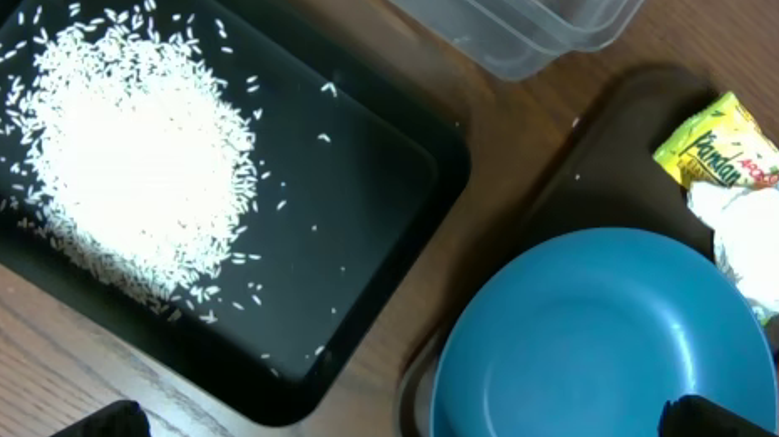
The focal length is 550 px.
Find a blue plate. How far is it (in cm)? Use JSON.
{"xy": [608, 327], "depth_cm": 34.0}
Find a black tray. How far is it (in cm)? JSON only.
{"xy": [367, 186], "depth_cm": 32.5}
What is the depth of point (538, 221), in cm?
33.9
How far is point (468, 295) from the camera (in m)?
0.334
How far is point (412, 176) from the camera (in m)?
0.329
